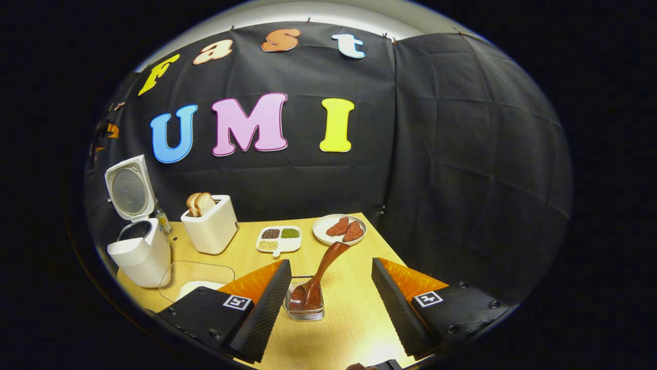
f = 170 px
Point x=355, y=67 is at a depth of 0.678 m.
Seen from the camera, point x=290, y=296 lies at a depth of 0.265 m.
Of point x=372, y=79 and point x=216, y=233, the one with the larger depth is point x=372, y=79.
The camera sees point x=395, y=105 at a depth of 0.831 m.
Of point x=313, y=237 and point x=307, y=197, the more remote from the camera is point x=307, y=197.
